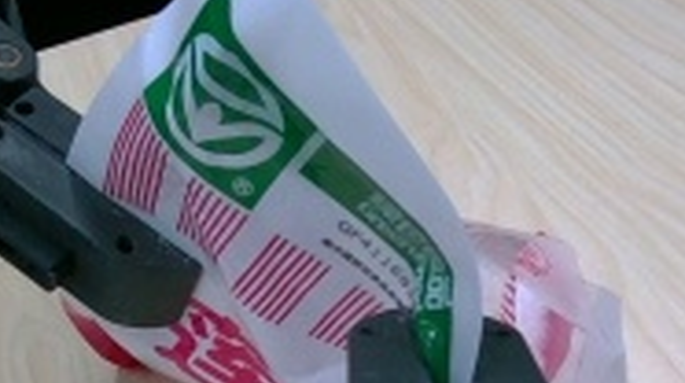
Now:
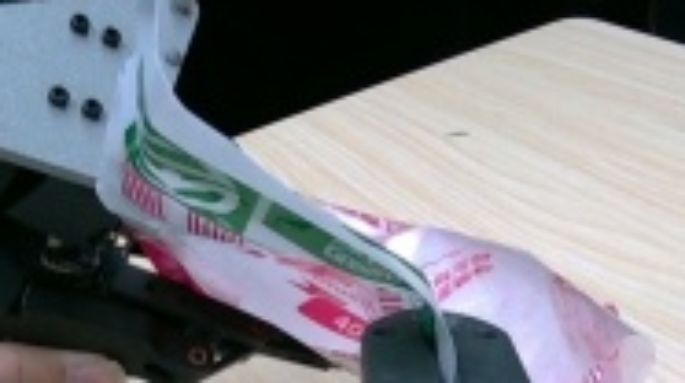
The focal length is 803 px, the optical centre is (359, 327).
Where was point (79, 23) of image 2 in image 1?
out of view
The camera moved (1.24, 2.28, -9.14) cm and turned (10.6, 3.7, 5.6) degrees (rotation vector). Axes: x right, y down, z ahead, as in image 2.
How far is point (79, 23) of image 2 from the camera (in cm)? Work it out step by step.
Same point in image 1: out of view, so can't triangulate
Depth ≈ 17.6 cm
